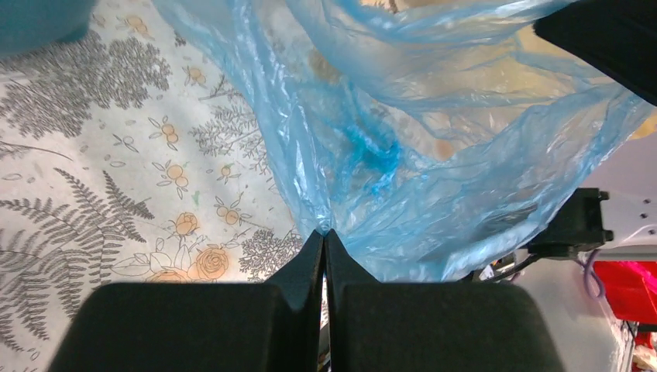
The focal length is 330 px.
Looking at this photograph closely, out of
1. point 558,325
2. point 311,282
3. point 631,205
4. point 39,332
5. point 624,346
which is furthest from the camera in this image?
point 624,346

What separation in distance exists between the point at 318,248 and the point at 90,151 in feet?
0.73

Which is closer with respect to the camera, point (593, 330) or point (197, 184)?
point (197, 184)

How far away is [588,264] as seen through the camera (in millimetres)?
693

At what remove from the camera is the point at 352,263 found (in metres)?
0.10

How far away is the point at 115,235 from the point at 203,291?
0.26 meters

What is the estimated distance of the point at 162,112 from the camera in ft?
0.92

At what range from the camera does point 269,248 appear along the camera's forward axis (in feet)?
1.02

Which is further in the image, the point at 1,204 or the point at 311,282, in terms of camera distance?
the point at 1,204

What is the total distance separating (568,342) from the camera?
0.61 metres

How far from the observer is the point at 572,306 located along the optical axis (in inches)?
25.44

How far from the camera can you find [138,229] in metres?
0.25

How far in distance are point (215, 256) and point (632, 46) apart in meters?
0.31

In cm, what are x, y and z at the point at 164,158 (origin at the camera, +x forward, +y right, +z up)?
(27.4, -13.7, 2.6)

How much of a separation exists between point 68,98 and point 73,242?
0.11 metres

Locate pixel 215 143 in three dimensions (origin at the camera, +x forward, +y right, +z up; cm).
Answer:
(30.0, -10.3, 4.1)

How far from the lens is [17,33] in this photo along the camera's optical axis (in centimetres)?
19.0

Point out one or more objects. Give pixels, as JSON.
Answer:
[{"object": "film", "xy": [403, 155]}]
